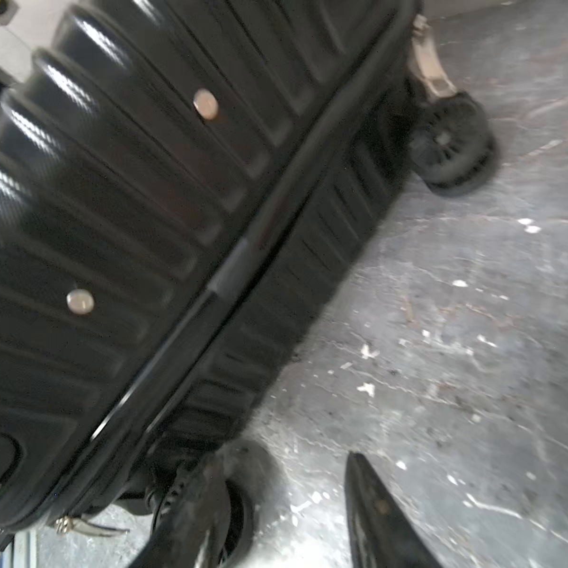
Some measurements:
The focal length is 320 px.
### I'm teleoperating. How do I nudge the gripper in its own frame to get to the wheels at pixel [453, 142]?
110 millimetres right, then 72 millimetres up, then 175 millimetres forward

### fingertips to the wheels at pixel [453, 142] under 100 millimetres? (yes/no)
No

